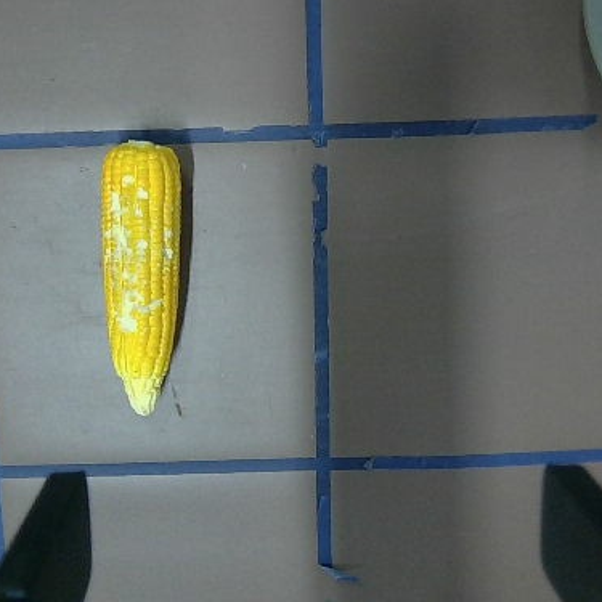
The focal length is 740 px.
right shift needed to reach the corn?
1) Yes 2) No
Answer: 2) No
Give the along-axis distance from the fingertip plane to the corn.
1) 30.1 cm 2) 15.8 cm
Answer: 1) 30.1 cm
